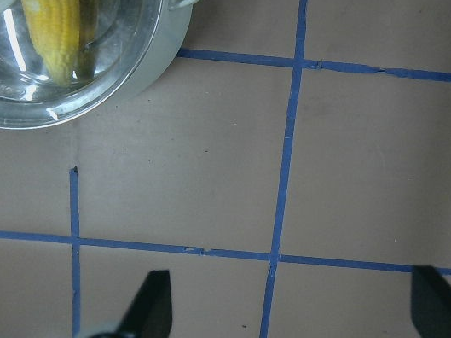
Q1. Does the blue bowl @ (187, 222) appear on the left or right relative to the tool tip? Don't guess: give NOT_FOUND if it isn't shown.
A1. NOT_FOUND

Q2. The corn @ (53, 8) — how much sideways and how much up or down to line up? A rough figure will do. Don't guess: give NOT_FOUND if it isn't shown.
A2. Needs 18 cm to the left and 14 cm up to point at the corn @ (53, 8).

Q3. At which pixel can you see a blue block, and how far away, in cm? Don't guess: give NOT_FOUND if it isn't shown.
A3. NOT_FOUND

